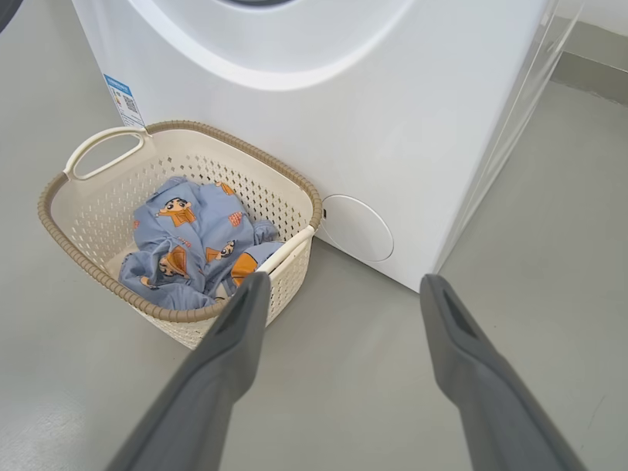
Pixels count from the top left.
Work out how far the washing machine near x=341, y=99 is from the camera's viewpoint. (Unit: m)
0.346 m

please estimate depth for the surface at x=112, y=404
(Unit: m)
0.411 m

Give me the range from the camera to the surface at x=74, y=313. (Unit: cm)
48.0 cm

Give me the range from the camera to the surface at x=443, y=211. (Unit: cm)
35.8 cm

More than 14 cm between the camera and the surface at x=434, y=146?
yes

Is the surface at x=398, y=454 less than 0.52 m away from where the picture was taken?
yes

